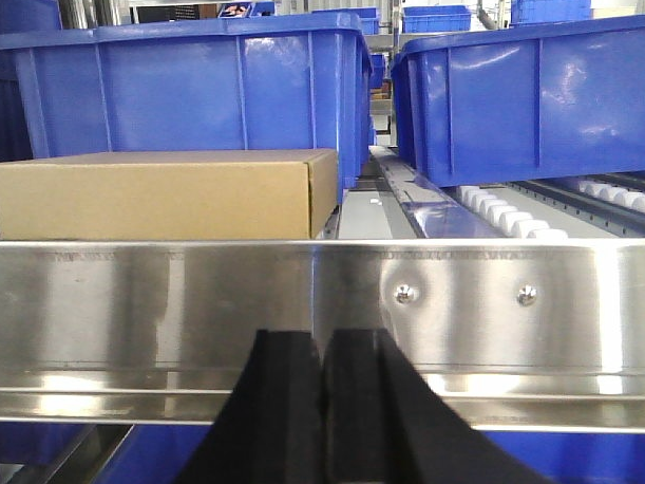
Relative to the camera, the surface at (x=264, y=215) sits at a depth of 0.34 m.
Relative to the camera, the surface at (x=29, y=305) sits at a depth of 0.26 m.
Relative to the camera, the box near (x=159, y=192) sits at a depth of 0.35 m.
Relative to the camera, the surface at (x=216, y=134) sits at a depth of 0.51 m.
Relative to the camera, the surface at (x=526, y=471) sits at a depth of 0.07 m.
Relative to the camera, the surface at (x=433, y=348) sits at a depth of 0.25 m.
